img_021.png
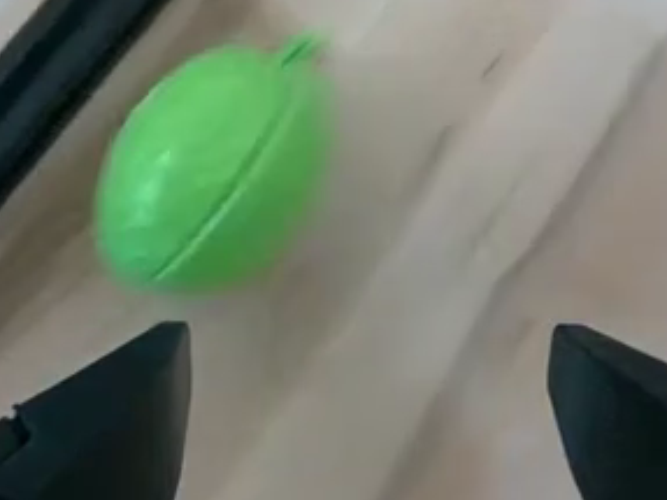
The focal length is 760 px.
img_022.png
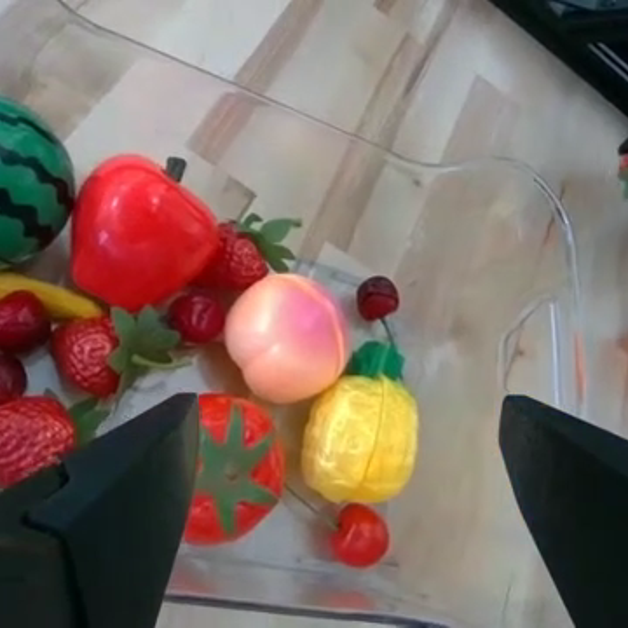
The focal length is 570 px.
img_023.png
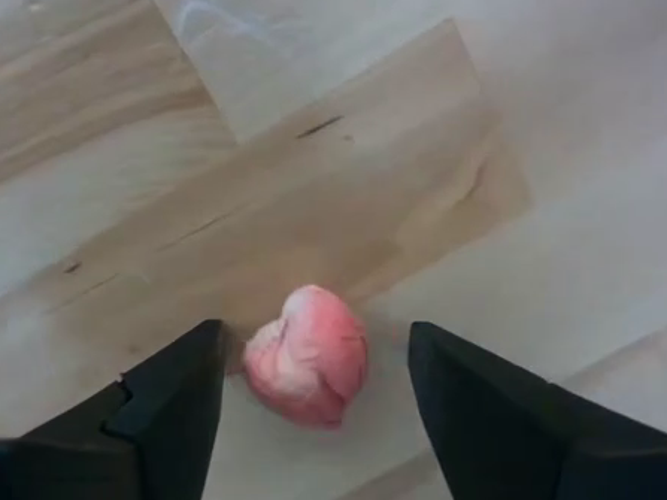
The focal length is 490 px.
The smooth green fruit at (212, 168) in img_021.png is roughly 5.4 cm across.
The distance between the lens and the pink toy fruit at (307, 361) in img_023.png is 9.7 cm.
